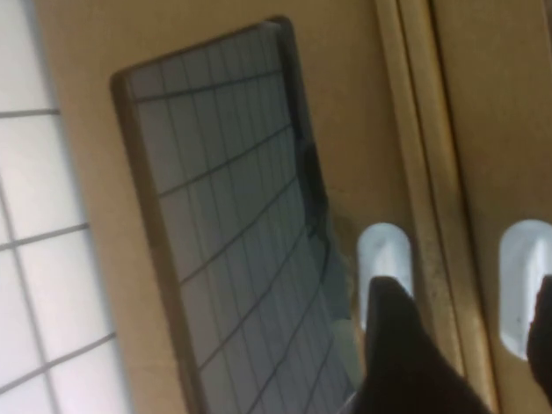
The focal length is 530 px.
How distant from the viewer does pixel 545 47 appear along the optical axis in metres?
0.133

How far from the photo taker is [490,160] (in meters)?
0.142

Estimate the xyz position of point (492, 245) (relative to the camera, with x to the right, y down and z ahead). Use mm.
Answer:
(58, 10, 145)

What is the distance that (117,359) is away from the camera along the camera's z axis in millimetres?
250

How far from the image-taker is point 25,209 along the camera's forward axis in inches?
8.78

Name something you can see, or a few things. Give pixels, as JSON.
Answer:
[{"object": "dark window", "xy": [221, 226]}]

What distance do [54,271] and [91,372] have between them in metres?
0.049

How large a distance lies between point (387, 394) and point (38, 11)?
200 mm

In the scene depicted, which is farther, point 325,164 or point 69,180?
point 69,180

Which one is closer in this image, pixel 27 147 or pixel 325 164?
pixel 325 164

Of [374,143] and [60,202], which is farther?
[60,202]

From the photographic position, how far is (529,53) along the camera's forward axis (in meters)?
0.134

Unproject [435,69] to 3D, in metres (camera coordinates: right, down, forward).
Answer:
(0.042, -0.037, 0.144)

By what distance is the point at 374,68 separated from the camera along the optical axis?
0.152 meters

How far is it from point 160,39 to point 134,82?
0.020 meters

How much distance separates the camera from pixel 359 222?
6.37 inches

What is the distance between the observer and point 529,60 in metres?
0.135

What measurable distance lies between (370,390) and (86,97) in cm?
17.0
